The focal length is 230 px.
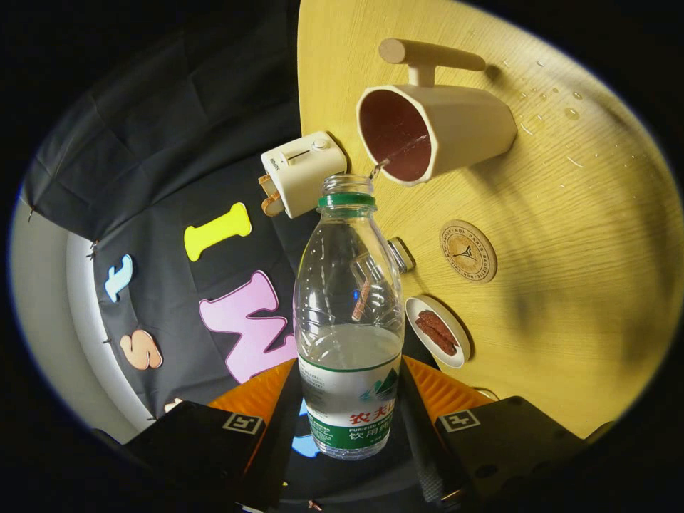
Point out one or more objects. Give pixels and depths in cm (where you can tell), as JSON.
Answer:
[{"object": "bench", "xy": [575, 299]}, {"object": "cup", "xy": [436, 132], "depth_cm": 9.1}, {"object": "bottle", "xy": [348, 313], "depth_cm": 10.0}]

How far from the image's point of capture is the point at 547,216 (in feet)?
0.436

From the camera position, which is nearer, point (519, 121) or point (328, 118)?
point (519, 121)

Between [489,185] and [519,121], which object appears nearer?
[519,121]

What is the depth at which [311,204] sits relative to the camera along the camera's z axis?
1.727 ft

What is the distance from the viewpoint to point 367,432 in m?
0.096

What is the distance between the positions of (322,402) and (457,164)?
17.1 centimetres

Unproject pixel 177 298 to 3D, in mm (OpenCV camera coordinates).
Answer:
(-589, 164, 672)

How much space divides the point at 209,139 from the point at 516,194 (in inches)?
38.86

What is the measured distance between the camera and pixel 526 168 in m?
0.131

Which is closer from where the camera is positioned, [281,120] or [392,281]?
[392,281]

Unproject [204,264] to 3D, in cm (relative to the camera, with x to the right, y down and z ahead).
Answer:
(-47.6, 2.7, 70.6)

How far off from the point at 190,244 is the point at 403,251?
0.741 m

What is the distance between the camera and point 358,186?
0.365 feet

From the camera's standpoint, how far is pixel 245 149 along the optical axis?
83.8 cm

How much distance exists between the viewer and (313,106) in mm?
433

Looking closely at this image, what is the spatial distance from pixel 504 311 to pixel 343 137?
43.7 centimetres

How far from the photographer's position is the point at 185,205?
786 millimetres
